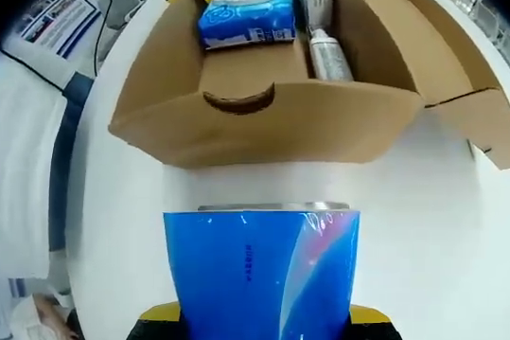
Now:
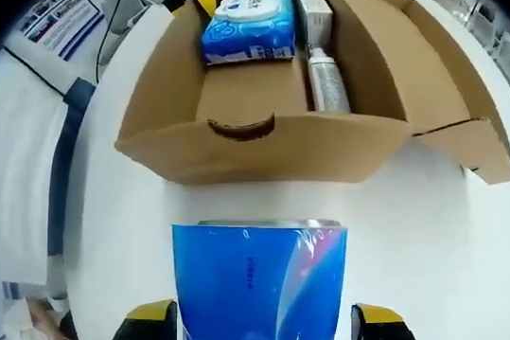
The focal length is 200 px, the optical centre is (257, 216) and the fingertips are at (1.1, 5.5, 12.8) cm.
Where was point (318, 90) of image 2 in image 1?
[321, 69]
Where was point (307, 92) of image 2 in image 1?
[309, 71]
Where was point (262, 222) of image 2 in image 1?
[266, 205]
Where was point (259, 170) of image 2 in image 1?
[261, 150]
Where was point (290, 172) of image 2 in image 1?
[293, 152]
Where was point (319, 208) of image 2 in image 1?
[326, 191]
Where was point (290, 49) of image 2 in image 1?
[291, 32]
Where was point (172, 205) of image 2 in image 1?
[171, 192]
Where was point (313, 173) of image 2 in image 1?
[318, 152]
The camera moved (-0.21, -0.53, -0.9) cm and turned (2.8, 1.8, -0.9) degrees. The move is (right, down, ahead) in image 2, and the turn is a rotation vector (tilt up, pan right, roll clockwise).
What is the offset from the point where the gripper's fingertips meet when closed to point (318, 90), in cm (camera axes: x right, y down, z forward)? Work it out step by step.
In image 1: (321, 69)
Lens distortion: too large to triangulate
Estimated depth ≈ 13.4 cm
Right of the camera ≈ 5.0 cm
Down from the camera ≈ -10.3 cm
From the fingertips = (right, down, depth) - fingertips = (5.0, -10.3, 13.4) - (1.1, 5.5, 12.8) = (3.9, -15.8, 0.6) cm
Is that point where the fingertips would close? no
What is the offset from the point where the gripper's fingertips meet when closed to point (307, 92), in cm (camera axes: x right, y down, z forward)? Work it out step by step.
In image 1: (309, 71)
Lens distortion: too large to triangulate
Estimated depth ≈ 16.4 cm
Right of the camera ≈ 4.9 cm
Down from the camera ≈ -12.2 cm
From the fingertips = (right, down, depth) - fingertips = (4.9, -12.2, 16.4) - (1.1, 5.5, 12.8) = (3.8, -17.7, 3.6) cm
Is that point where the fingertips would close? no
